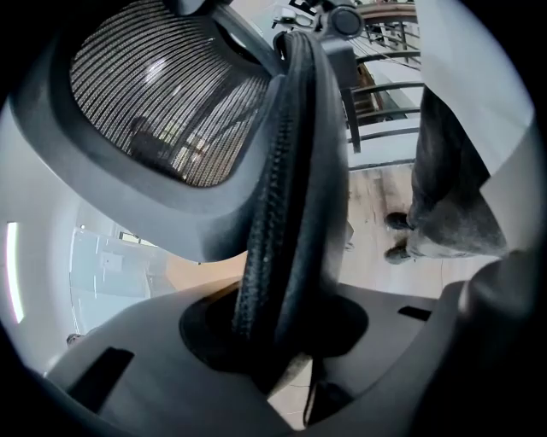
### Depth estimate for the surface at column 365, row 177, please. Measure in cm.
Around 85.8 centimetres.

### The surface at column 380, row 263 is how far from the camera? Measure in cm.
Around 67.7 centimetres.

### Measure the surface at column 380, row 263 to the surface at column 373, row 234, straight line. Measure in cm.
Around 20.4 centimetres.

